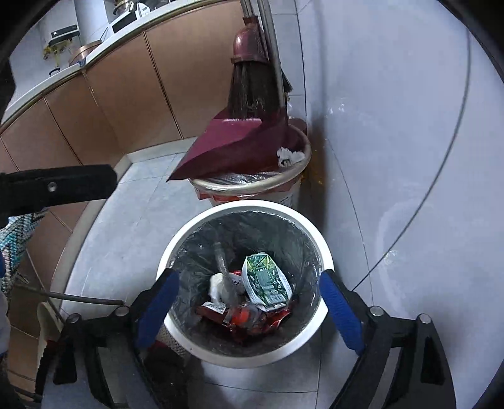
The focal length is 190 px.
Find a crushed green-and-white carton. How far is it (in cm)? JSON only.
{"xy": [266, 280], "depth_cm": 34.7}
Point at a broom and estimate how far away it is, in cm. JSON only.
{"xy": [255, 88], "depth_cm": 22.3}
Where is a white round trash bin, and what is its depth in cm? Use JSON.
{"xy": [176, 239], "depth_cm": 29.9}
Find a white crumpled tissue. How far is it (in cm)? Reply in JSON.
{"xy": [217, 286], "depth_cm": 33.2}
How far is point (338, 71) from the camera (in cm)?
19.7
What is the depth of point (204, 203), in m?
0.73
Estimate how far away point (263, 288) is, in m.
0.34
